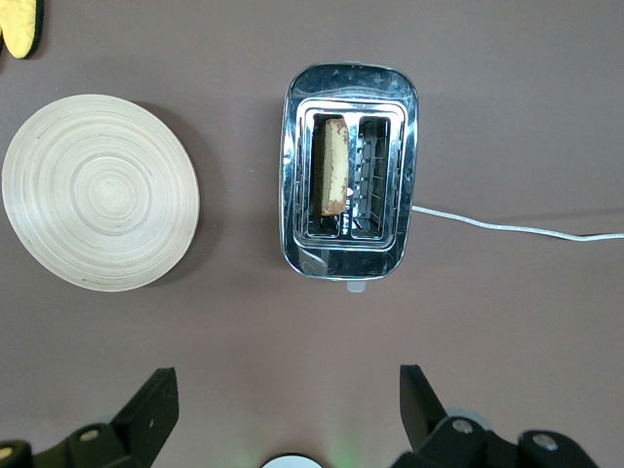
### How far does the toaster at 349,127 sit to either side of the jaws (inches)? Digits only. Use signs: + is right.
+2.1

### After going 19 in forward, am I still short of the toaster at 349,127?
no

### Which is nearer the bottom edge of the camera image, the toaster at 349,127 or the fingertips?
the fingertips

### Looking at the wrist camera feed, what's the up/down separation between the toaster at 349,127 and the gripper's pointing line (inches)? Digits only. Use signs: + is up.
+5.9

